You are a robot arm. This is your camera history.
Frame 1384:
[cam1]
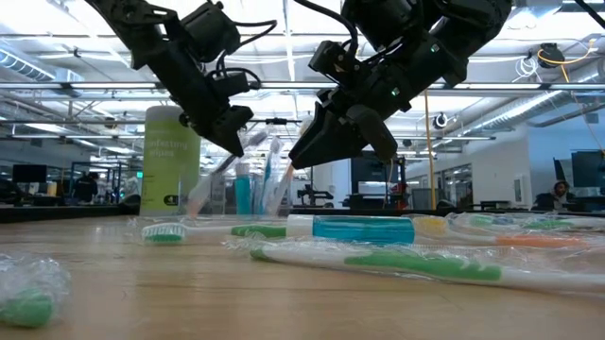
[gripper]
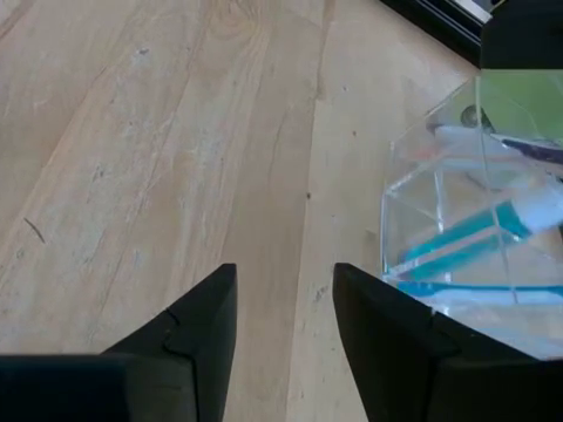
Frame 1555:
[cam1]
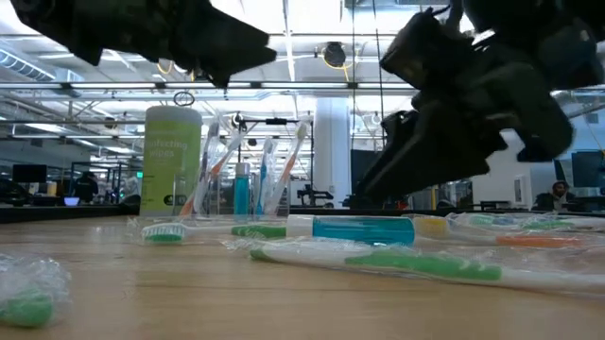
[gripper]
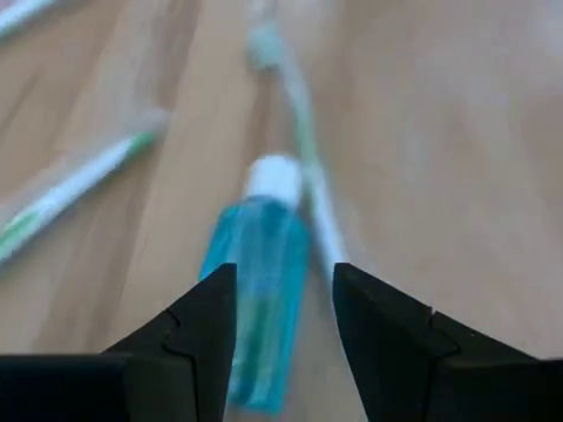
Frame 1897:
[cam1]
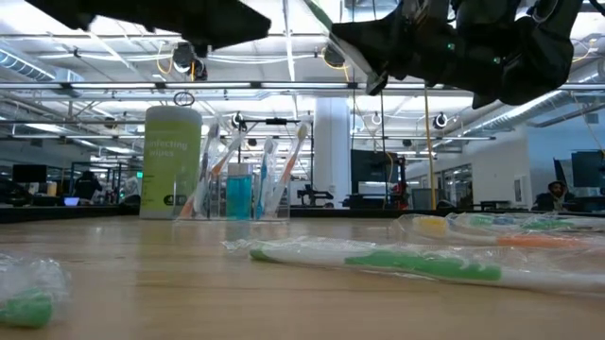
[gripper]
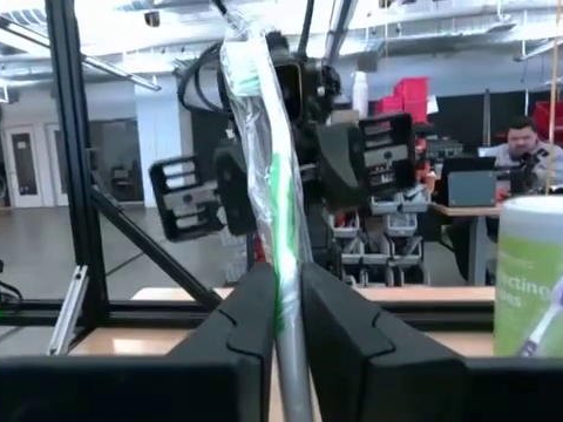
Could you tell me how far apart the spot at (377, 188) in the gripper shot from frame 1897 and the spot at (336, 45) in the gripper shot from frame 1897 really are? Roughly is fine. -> 468 centimetres
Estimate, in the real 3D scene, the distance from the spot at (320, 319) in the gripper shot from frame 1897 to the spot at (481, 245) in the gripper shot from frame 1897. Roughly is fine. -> 256 centimetres
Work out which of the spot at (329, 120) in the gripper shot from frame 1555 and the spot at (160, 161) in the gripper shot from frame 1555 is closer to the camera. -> the spot at (160, 161) in the gripper shot from frame 1555
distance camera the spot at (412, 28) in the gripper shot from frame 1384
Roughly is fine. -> 45 centimetres
